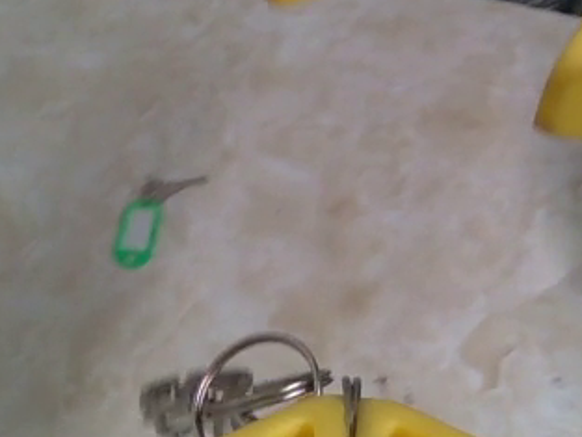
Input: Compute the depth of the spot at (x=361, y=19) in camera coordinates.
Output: 0.597 m
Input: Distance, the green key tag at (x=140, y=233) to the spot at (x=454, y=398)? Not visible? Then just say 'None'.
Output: 0.206 m
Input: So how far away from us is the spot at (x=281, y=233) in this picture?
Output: 0.456 m
